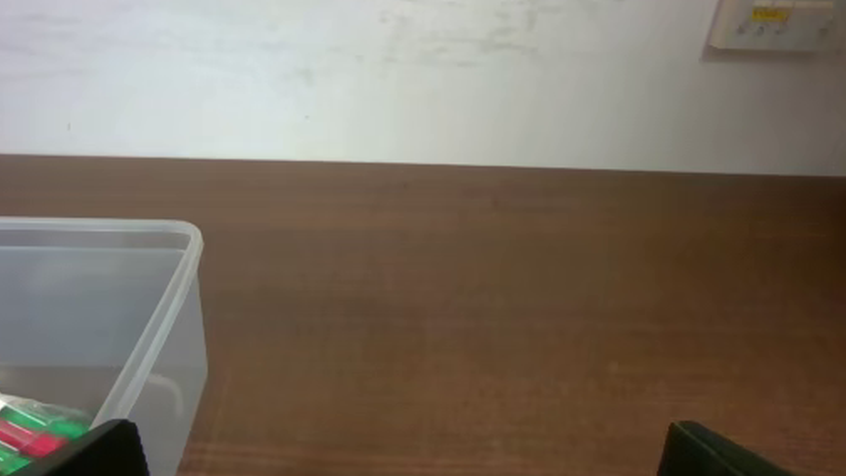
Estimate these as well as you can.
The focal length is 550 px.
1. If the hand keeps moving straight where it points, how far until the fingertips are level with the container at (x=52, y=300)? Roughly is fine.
roughly 8 in
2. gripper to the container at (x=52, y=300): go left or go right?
left
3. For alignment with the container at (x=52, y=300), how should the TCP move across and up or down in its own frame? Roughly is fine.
8 in to the left and 3 in down
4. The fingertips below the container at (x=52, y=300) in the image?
yes
